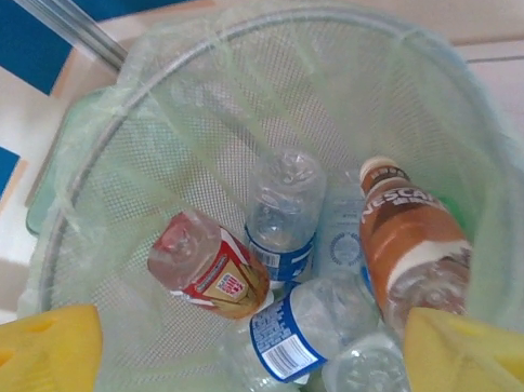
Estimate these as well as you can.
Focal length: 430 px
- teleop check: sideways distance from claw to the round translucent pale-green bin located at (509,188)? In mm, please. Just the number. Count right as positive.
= 89
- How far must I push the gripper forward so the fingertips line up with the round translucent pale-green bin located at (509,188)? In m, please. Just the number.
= 0.060
